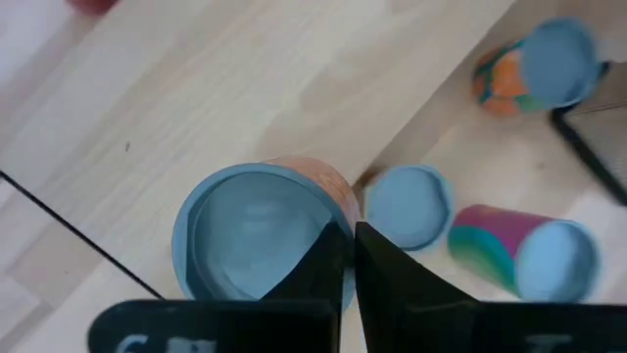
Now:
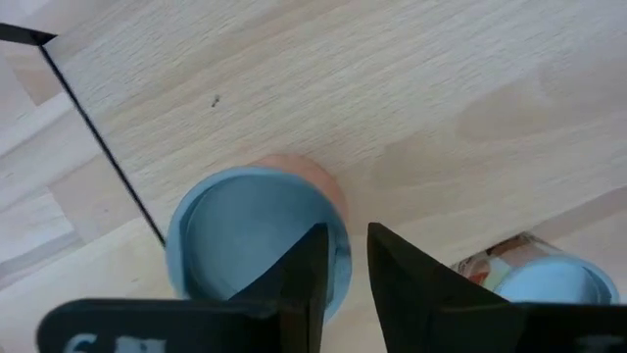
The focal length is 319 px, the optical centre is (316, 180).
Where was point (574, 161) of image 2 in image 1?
[383, 101]
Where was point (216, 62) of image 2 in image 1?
[118, 119]
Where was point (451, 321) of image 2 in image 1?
on the gripper
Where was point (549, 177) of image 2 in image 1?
[372, 117]
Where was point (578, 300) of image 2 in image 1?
[427, 189]
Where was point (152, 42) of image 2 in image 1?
[65, 121]
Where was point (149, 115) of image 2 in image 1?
[80, 173]
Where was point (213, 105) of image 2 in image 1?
[126, 150]
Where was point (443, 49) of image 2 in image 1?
[271, 60]
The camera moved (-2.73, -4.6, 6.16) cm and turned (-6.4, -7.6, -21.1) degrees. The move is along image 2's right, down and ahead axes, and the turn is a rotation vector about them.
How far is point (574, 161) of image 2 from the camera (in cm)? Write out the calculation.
Same point in image 1: (383, 101)
Lens distortion: small
Corrected for the turn = (383, 101) rotated by (6.4, 7.6, 21.1) degrees = (464, 99)
Shift in x = 464 - 574 = -110 px
Pixels from centre = 464 - 316 = 148 px
Depth = (focal length * move right - pixels from centre * move ahead) / shift = (319 * (-2.73) - 148 * 6.16) / (-110) = (-870.87 - 911.68) / (-110) = -1782.55 / (-110) = 16.2 cm
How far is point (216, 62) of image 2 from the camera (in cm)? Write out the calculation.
Same point in image 1: (118, 119)
Lens distortion: small
Corrected for the turn = (118, 119) rotated by (6.4, 7.6, 21.1) degrees = (205, 28)
Shift in y = 28 - 62 = -34 px
Pixels from centre = 28 - 180 = -152 px
Depth = (focal length * move down - pixels from centre * move ahead) / shift = (319 * (-4.6) - (-152) * 6.16) / (-34) = (-1467.4 - (-936.32)) / (-34) = -531.08 / (-34) = 15.6 cm
